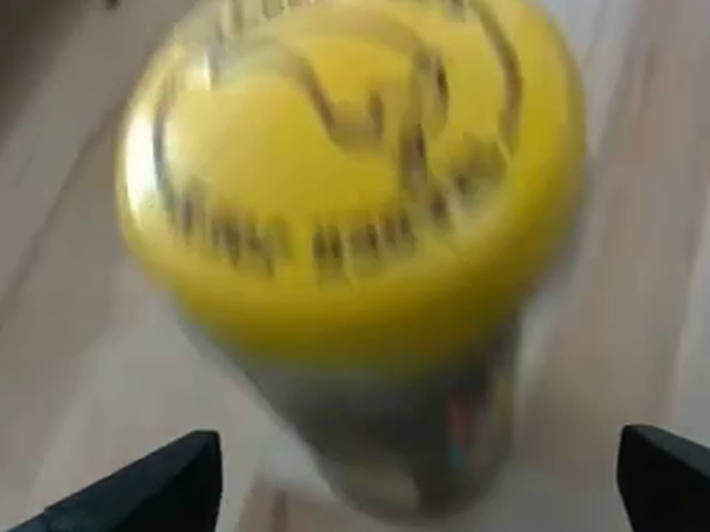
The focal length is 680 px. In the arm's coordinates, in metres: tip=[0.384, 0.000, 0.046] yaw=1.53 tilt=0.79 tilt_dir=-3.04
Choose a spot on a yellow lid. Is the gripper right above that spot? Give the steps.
Yellow lid: pixel (352, 145)
Going straight down, the gripper lands at: (412, 458)
Error right in the picture: about -0.001 m
Error up in the picture: about 0.012 m
Picture right, in the arm's axes = (cos(yaw), sin(yaw)) = (cos(1.53), sin(1.53)) = (0.041, 0.999)
Picture up, in the arm's axes = (-sin(yaw), cos(yaw)) = (-0.999, 0.041)
Move = error right * picture right + error up * picture up = -0.001 * (0.041, 0.999) + 0.012 * (-0.999, 0.041) = (-0.012, -0.001) m
Goal = tip + move = (0.384, 0.000) + (-0.012, -0.001) = (0.372, -0.001) m
Distance to move = sqrt((-0.012)^2 + (-0.001)^2) = 0.012 m
Lined up (within 0.02 m)? 0.012 < 0.02, so yes
